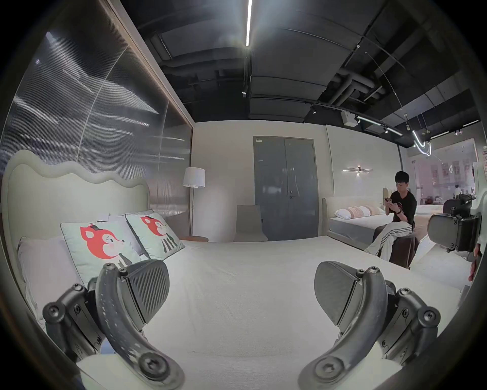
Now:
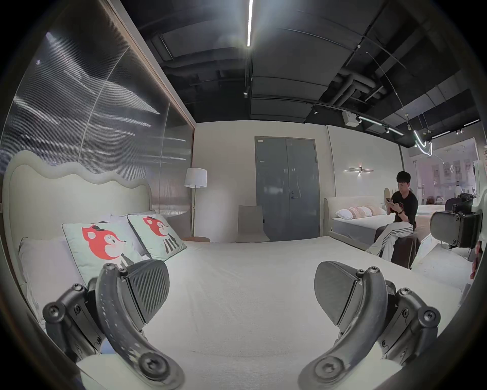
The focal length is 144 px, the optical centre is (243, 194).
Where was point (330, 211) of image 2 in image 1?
[328, 211]
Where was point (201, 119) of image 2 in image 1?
[199, 119]
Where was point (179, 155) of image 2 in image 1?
[178, 154]
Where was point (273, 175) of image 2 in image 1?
[272, 174]
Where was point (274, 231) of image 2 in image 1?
[272, 231]
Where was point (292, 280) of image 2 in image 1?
[289, 279]
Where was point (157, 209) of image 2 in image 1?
[156, 209]
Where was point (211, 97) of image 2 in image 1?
[209, 97]
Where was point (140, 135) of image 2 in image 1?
[138, 134]
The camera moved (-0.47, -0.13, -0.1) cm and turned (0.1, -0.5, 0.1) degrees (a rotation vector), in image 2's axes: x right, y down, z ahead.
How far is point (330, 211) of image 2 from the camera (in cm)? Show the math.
Same point in image 1: (328, 211)
Lens distortion: too large to triangulate
Depth ≈ 273.0 cm
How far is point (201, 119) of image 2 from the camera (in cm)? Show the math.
Same point in image 1: (199, 119)
Lens distortion: too large to triangulate
Depth ≈ 307.5 cm
